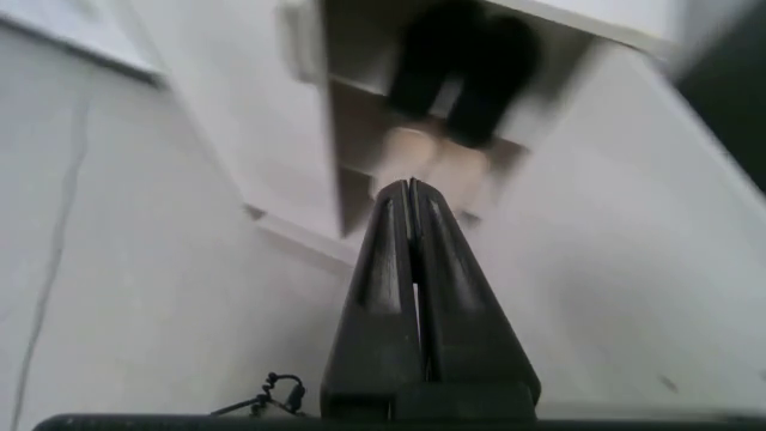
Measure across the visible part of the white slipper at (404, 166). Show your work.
True span ≈ 9.1 cm
Endpoints: (381, 159), (426, 173)
Span in pixels = √((426 − 381)² + (173 − 159)²) = 47 px
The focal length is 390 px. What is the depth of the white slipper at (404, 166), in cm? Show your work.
Distance from the camera = focal length × true span / span in pixels = 390 × 9.1 / 47 = 75.5 cm
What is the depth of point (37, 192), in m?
1.21
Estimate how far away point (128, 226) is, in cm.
115.1
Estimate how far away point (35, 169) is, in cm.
124.4
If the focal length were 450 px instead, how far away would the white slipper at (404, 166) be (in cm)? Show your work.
Distance from the camera = focal length × true span / span in pixels = 450 × 9.1 / 47 = 87.1 cm
